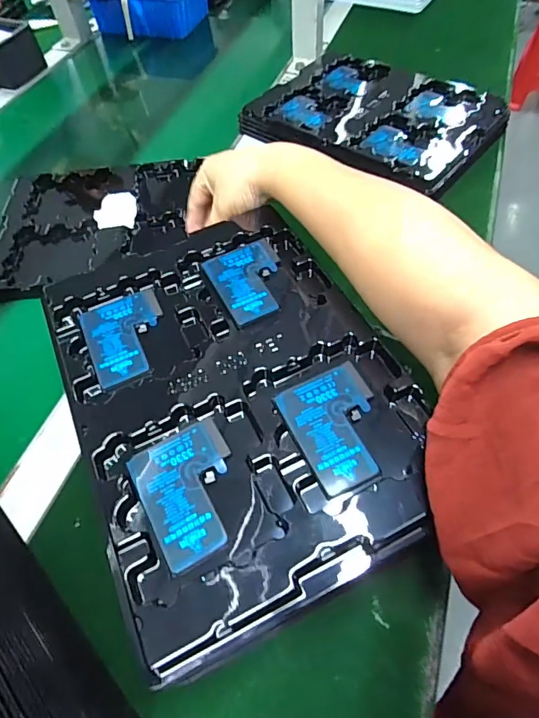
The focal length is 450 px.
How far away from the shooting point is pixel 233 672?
0.287 meters

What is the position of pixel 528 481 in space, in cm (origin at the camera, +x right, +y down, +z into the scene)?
(11.7, 5.5, 20.4)

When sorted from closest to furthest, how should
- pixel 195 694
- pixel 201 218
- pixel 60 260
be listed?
pixel 195 694 → pixel 201 218 → pixel 60 260

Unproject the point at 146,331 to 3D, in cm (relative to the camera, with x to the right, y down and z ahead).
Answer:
(-9.4, -2.1, 34.3)

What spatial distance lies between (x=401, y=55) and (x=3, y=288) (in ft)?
2.353

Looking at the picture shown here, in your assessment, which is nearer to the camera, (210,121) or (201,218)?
(201,218)

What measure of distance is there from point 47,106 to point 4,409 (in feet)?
1.967

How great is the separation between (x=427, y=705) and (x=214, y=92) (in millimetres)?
1112

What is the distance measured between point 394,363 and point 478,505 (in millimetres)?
112

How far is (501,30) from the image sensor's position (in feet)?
2.566

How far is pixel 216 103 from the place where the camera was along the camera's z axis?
1.014m

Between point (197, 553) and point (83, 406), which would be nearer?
point (197, 553)

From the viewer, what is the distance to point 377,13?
2.776 ft

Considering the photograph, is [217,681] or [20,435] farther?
[20,435]

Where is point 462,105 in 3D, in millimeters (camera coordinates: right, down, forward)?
(249, -329, 584)

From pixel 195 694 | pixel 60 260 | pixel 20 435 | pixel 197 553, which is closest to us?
pixel 197 553

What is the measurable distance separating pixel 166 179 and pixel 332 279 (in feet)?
1.120

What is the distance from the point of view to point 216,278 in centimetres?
36.5

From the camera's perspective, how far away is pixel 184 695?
0.283m

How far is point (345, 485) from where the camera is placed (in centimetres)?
26.3

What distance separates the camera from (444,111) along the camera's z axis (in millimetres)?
581

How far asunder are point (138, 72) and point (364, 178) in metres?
0.805

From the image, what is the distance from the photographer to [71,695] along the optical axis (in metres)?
0.269
